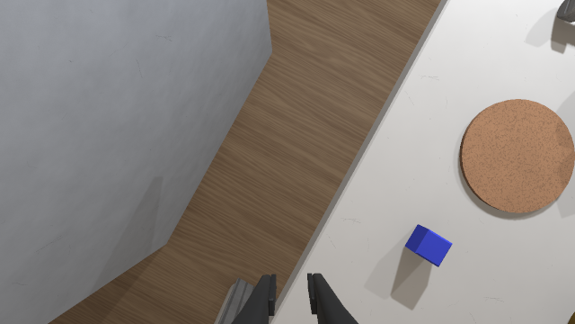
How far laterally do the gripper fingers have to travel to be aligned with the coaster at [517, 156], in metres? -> Around 0.21 metres to the right.
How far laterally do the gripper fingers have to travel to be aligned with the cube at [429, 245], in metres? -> Around 0.12 metres to the right.
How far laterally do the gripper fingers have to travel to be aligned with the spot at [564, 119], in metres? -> Around 0.26 metres to the right.
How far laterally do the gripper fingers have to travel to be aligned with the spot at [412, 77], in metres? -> Around 0.11 metres to the right.
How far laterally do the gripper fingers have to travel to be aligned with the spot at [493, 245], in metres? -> Around 0.19 metres to the right.
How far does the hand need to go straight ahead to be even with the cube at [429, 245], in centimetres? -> Around 10 centimetres forward.
